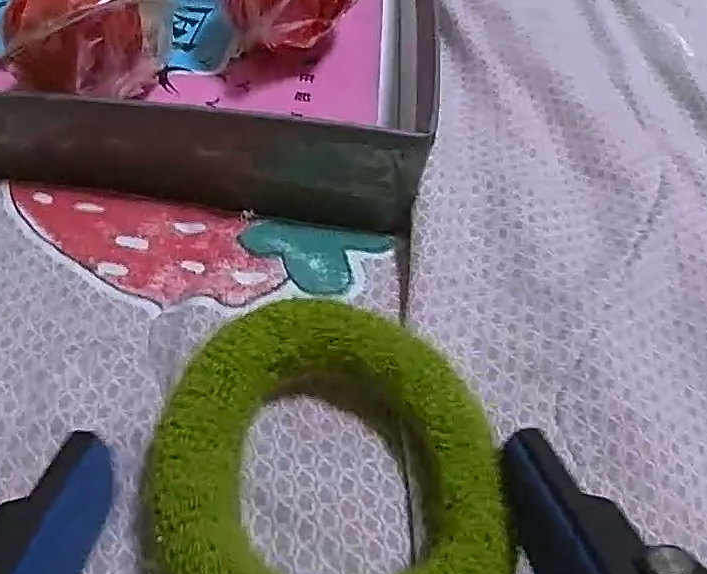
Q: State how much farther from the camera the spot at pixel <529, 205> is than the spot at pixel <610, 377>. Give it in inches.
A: 1.6 inches
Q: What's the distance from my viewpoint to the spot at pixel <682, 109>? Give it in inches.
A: 9.7 inches
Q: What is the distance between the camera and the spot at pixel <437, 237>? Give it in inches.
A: 6.8 inches
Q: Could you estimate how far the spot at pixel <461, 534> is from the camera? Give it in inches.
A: 3.9 inches
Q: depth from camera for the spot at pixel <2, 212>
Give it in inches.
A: 6.4 inches
